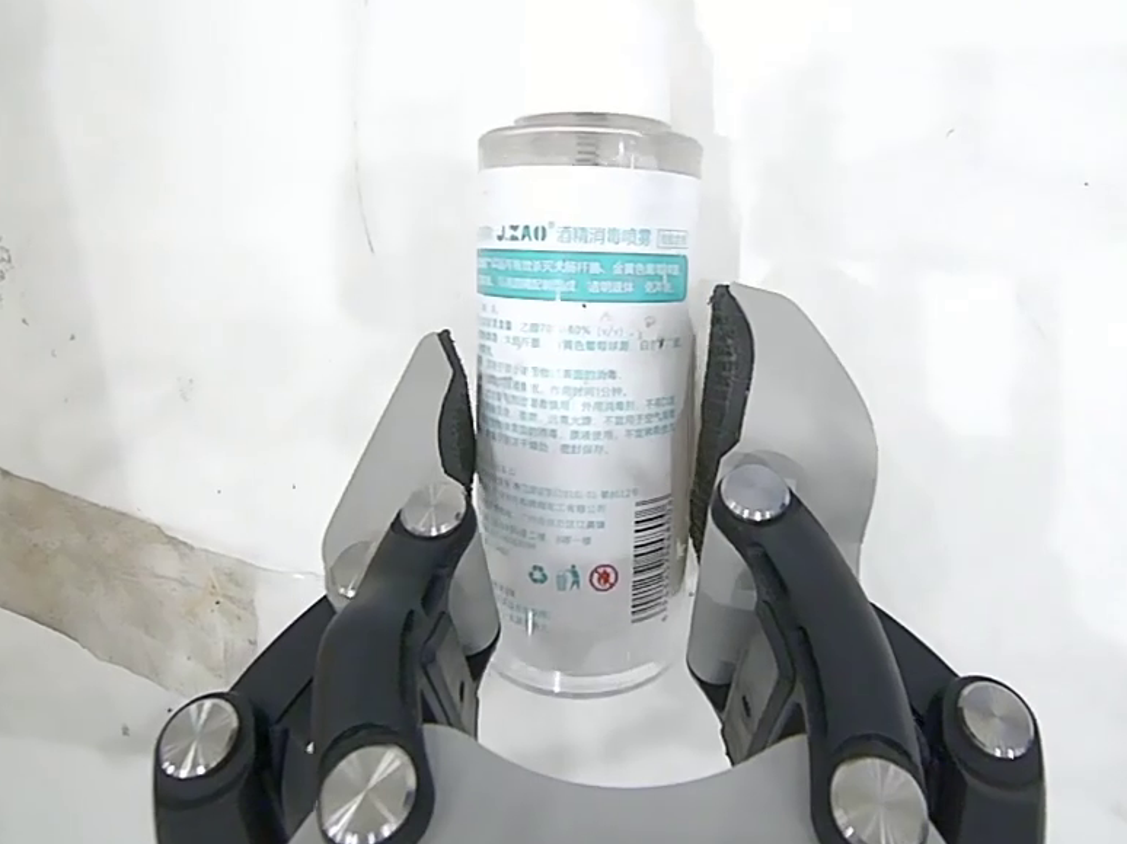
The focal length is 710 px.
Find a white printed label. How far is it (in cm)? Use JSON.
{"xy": [581, 258], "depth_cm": 9.3}
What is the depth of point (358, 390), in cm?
16.8
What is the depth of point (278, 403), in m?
0.173
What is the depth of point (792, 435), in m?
0.086
